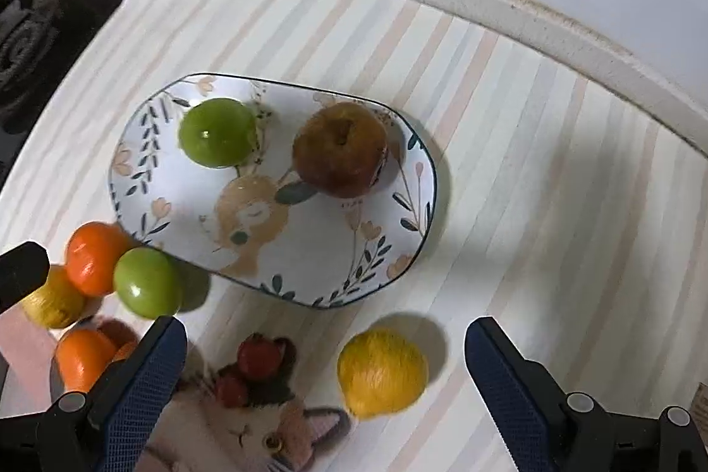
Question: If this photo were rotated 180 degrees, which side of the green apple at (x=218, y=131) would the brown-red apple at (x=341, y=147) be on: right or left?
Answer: left

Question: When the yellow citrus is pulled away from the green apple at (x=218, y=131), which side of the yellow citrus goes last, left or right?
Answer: left

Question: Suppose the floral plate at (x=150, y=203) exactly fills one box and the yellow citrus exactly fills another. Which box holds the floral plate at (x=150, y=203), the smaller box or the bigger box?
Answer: the bigger box

